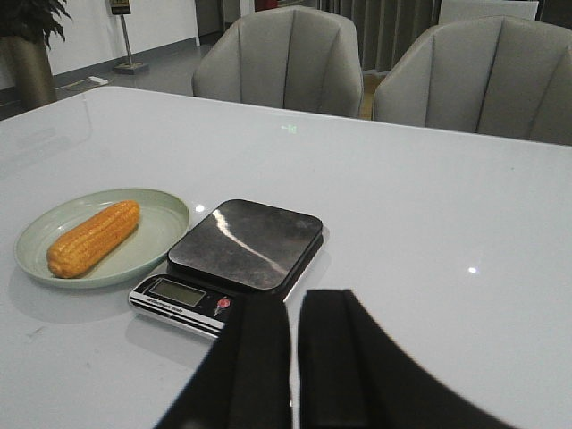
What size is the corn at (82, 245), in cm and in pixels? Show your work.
True size ≈ 12.9 cm
Edges: (51, 271), (137, 202)
Size in the image = √((137 - 51)² + (271 - 202)²) = 110 px
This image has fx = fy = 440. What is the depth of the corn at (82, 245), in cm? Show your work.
Distance from the camera = focal length × true size / size in the image = 440 × 12.9 / 110 = 51.6 cm
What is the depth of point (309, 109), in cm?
124.7
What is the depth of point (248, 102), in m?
1.31
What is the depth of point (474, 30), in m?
1.06
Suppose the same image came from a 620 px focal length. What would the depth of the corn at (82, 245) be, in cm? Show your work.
Distance from the camera = focal length × true size / size in the image = 620 × 12.9 / 110 = 72.7 cm
